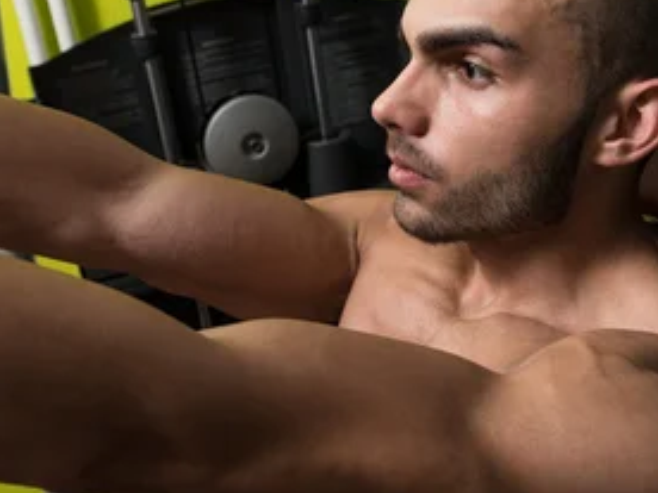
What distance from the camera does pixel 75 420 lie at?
385 mm

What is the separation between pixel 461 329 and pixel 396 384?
1.00 feet

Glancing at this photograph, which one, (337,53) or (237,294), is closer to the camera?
(237,294)

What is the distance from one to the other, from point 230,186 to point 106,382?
20.3 inches

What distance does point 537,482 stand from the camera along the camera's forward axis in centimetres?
49

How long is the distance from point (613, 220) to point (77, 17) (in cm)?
96

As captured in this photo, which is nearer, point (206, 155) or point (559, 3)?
point (559, 3)

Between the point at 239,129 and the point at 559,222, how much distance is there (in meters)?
0.55

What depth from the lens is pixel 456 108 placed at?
0.74 meters

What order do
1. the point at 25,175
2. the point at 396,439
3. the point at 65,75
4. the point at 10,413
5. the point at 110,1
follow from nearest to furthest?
the point at 10,413 → the point at 396,439 → the point at 25,175 → the point at 65,75 → the point at 110,1

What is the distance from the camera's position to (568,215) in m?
0.76

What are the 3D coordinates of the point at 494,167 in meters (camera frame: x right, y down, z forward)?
(0.12, -0.06, 0.73)

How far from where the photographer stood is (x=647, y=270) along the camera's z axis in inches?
29.6

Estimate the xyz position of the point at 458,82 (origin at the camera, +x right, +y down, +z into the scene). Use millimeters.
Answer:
(97, -123, 743)

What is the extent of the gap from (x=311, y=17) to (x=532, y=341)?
2.07 ft

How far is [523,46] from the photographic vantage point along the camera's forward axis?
0.70 meters

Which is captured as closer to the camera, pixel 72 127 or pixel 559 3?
pixel 559 3

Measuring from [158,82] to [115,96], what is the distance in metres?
0.06

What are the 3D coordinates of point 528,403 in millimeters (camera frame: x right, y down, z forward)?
(104, 82, 520)

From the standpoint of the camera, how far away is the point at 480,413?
0.49 metres

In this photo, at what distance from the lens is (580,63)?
71 centimetres

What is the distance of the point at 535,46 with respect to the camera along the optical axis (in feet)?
2.30

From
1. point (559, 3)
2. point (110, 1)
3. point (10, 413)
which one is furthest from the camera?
point (110, 1)
